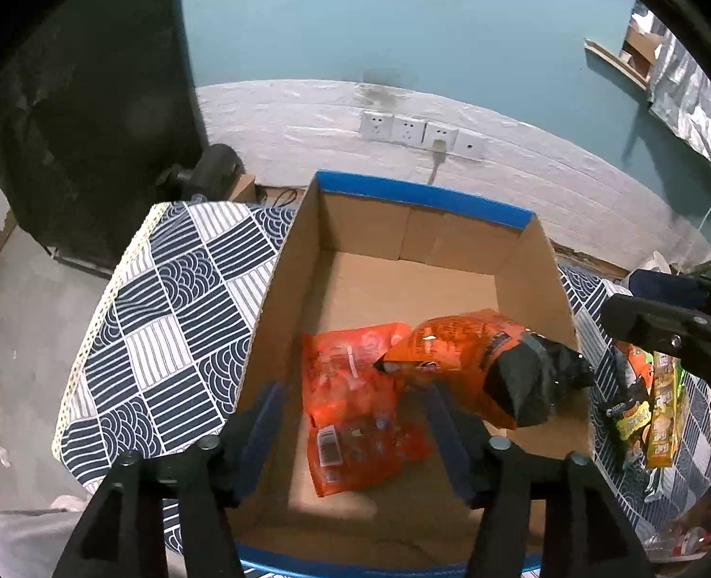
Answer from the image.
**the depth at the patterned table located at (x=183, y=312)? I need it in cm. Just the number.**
28.5

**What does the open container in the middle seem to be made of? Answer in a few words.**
Brown cardboard

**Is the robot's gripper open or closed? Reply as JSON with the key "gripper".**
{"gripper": "open"}

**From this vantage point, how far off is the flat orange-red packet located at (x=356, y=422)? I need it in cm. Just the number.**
21.5

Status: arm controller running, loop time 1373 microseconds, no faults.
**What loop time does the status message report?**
The reported loop time is 1373 microseconds.

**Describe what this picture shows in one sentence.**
Black robot grippers reach over an open cardboard box holding orange-red packets, set on a table with a navy and white patterned cloth, with more colourful packets to the right.

